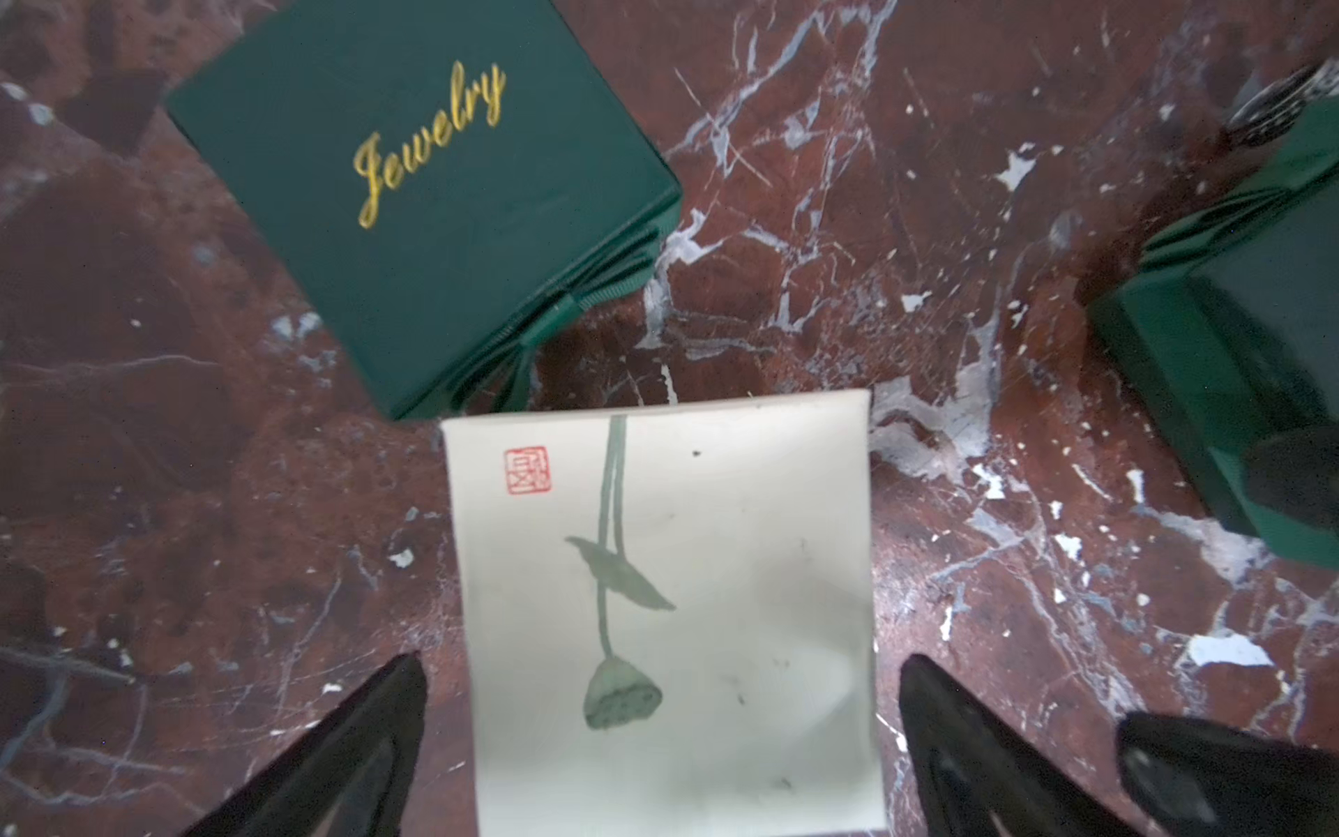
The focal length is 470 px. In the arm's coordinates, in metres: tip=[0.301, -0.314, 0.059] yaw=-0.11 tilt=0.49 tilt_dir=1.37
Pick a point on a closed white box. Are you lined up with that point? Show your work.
Closed white box: pixel (726, 581)
Going straight down, the gripper lands at: (666, 677)
Error right in the picture ≈ 0.013 m
Error up in the picture ≈ 0.019 m
Picture right, in the arm's axes = (cos(yaw), sin(yaw)) = (cos(-0.11), sin(-0.11)) = (0.994, -0.110)
Picture up, in the arm's axes = (-sin(yaw), cos(yaw)) = (0.110, 0.994)
Move = error right × picture right + error up × picture up = 0.013 × (0.994, -0.110) + 0.019 × (0.110, 0.994) = (0.015, 0.017) m
Goal = tip + move = (0.301, -0.314) + (0.015, 0.017) = (0.316, -0.297) m
Length of the move = √(0.015² + 0.017²) = 0.023 m
Lined up (within 0.02 m)? 0.023 ≥ 0.02, so no
